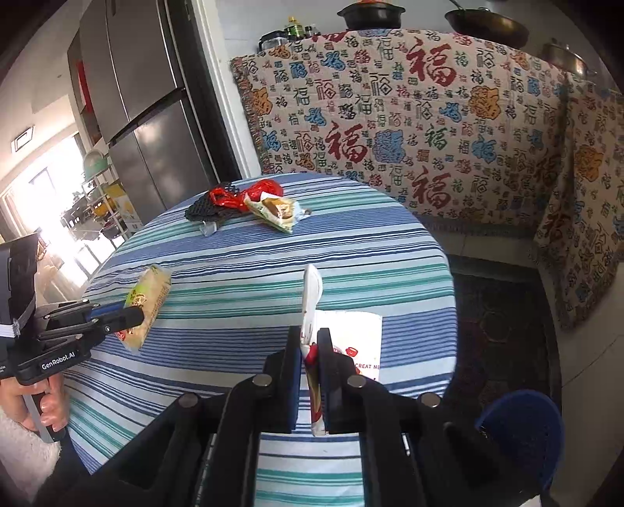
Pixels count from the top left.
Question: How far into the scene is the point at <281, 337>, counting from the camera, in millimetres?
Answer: Roughly 225 millimetres.

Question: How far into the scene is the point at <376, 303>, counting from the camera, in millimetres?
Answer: Roughly 235 millimetres.

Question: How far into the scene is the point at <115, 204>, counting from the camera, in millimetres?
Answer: Roughly 1364 millimetres.

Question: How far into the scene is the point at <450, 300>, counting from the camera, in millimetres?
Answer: Roughly 218 millimetres.

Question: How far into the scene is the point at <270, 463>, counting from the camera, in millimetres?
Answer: Roughly 139 millimetres.

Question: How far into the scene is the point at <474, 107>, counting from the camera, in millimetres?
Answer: Roughly 372 millimetres.

